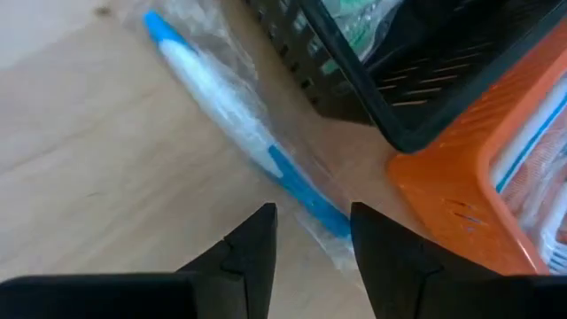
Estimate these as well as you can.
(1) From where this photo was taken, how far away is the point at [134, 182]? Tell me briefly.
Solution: The point at [134, 182] lies at roughly 10.2 centimeters from the camera.
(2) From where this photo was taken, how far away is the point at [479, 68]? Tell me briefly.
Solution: The point at [479, 68] lies at roughly 8.7 centimeters from the camera.
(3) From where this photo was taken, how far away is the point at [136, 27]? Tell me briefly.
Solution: The point at [136, 27] lies at roughly 10.3 centimeters from the camera.
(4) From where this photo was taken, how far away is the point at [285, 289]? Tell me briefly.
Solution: The point at [285, 289] lies at roughly 11.9 centimeters from the camera.
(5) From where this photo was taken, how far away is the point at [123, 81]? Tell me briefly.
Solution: The point at [123, 81] lies at roughly 10.1 centimeters from the camera.
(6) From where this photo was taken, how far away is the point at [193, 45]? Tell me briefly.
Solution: The point at [193, 45] lies at roughly 10.8 centimeters from the camera.
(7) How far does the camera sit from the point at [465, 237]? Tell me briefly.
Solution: In this image, the depth of the point at [465, 237] is roughly 11.7 centimeters.
